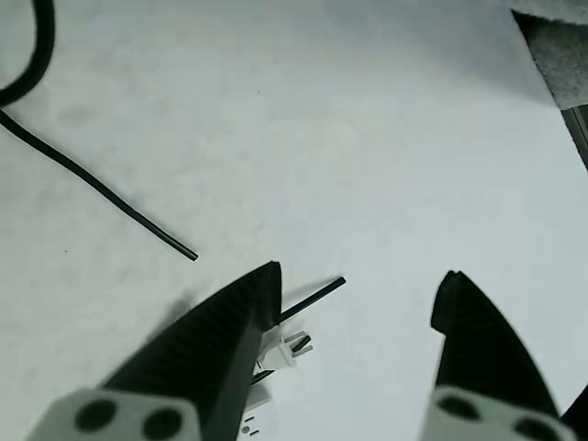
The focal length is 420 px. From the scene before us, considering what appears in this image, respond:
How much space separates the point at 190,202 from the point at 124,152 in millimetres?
51

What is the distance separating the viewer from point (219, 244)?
0.940 ft

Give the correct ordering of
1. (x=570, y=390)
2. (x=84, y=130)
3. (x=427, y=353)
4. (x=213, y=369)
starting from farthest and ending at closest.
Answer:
(x=570, y=390) > (x=427, y=353) > (x=84, y=130) > (x=213, y=369)

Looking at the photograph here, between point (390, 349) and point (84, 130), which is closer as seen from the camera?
point (84, 130)

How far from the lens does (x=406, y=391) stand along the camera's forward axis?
1.247 ft

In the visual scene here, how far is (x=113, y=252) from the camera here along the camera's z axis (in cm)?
25.9

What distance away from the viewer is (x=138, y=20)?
0.248 metres

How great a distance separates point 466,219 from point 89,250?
307mm

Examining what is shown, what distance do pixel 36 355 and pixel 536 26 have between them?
17.83 inches

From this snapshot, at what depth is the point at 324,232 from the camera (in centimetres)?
31.9

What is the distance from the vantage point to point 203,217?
0.916 feet

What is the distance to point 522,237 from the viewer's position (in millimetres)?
412

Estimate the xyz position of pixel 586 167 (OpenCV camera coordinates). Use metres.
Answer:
(0.316, -0.051, 0.442)

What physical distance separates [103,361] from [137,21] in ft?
0.691

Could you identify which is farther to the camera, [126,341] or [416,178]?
[416,178]

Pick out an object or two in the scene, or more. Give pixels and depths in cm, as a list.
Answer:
- small white plug (287, 347): 32.0 cm

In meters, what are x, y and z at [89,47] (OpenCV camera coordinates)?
(-0.114, -0.097, 0.240)

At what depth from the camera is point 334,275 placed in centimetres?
32.9
